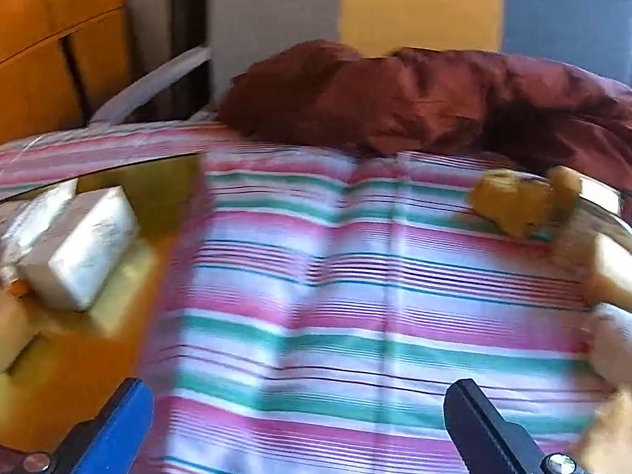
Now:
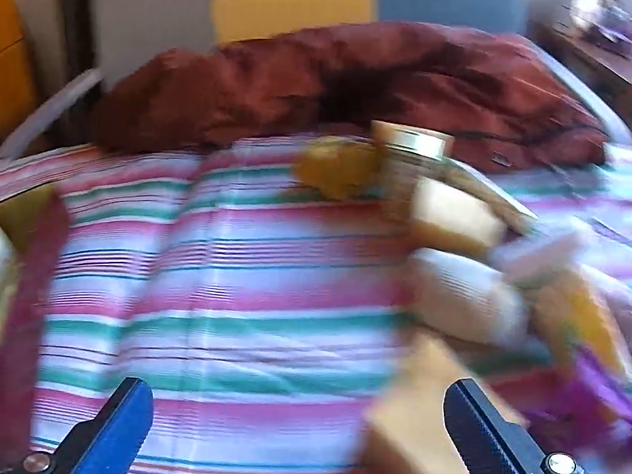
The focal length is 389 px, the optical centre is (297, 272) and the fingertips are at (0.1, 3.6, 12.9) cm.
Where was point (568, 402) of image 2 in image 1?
out of view
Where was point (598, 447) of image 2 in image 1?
out of view
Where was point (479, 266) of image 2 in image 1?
out of view
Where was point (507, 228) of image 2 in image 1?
out of view
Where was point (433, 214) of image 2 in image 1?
[610, 269]
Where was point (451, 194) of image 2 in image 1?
[618, 249]
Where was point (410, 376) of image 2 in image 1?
[611, 425]
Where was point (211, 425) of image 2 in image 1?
[405, 463]
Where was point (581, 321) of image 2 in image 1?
out of view
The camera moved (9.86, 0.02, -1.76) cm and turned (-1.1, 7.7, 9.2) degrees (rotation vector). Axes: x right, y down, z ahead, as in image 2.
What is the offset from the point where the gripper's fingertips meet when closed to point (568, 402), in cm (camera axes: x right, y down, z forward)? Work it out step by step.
In image 1: out of view, so can't triangulate
Depth by eye ≈ 17.1 cm
Right of the camera ≈ 15.3 cm
Down from the camera ≈ 7.3 cm
From the fingertips = (right, down, depth) - fingertips = (15.3, 7.3, 17.1) - (0.1, 3.6, 12.9) = (15.2, 3.7, 4.2) cm
Between the fingers? no
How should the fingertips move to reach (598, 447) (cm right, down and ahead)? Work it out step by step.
In image 1: out of view, so can't triangulate
Depth by eye ≈ 15.4 cm
Right of the camera ≈ 17.1 cm
Down from the camera ≈ 10.0 cm
From the fingertips = (right, down, depth) - fingertips = (17.1, 10.0, 15.4) - (0.1, 3.6, 12.9) = (17.0, 6.4, 2.5) cm
Between the fingers? no
